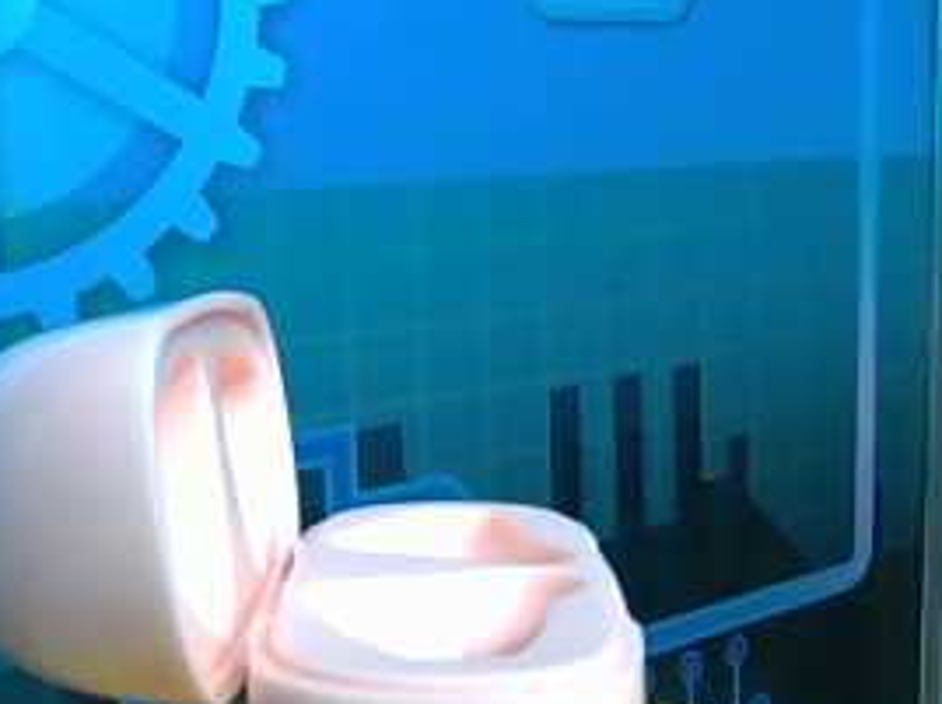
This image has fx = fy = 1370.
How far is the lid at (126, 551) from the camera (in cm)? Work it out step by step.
True size: about 2.0 cm
Edge pixels: (88, 322), (151, 702)
Size in the image = sqrt((151 - 88)^2 + (702 - 322)^2) = 385 px
Depth = focal length * true size / size in the image = 1370 * 2.0 / 385 = 7.1 cm
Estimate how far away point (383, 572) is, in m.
0.077
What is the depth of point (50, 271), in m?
0.535
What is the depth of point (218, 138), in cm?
57.2
